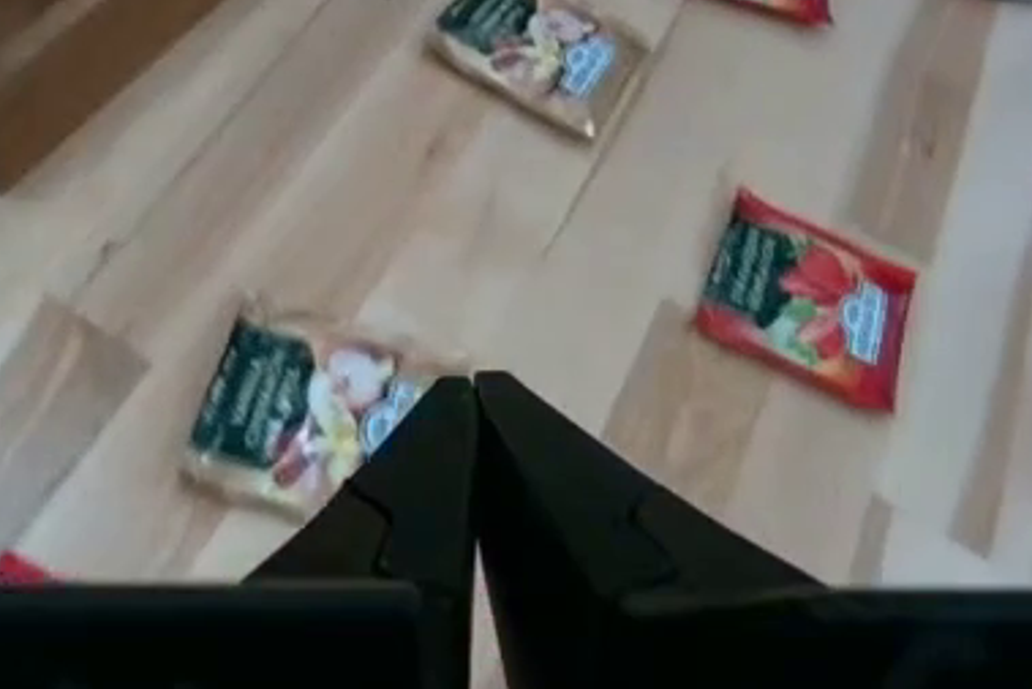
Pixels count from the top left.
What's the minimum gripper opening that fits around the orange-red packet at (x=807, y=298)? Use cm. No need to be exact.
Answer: 7 cm
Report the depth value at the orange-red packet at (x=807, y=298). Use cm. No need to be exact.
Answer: 32 cm
